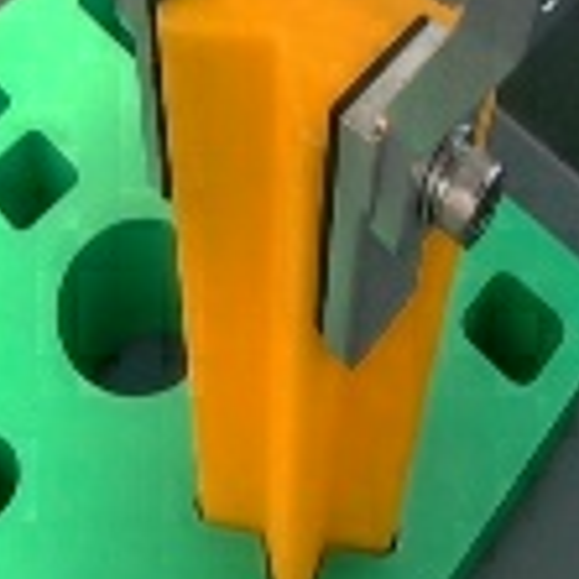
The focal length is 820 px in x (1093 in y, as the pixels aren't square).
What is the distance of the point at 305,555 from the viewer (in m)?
0.194

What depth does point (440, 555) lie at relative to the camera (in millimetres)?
222

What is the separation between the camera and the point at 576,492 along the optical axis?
0.289 metres

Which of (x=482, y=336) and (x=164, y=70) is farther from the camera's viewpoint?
(x=482, y=336)

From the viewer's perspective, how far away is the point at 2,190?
28.7 cm

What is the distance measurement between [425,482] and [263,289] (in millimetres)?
100

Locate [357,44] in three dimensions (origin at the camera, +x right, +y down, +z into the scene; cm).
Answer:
(1.0, -2.6, 12.2)

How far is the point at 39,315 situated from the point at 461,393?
13.1 cm

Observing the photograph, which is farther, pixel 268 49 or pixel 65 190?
pixel 65 190

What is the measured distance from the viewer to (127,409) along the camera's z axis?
9.31 inches

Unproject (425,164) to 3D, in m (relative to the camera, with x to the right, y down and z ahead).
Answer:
(0.018, -0.012, 0.111)

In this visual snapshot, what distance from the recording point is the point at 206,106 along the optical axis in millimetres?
130

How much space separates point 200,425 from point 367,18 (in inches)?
3.37

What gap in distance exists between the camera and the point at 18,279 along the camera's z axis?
256 mm

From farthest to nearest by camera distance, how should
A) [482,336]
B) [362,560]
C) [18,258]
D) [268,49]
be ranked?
[482,336] → [18,258] → [362,560] → [268,49]

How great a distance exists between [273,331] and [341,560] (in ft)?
0.270

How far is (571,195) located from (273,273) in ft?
0.785

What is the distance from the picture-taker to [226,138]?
0.133 metres

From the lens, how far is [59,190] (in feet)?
0.967

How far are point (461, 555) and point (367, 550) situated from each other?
0.087 feet

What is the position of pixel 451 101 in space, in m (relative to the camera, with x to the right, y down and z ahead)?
(0.021, -0.018, 0.111)

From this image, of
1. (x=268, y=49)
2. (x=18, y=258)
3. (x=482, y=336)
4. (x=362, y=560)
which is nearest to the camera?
(x=268, y=49)

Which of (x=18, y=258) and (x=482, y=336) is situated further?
(x=482, y=336)
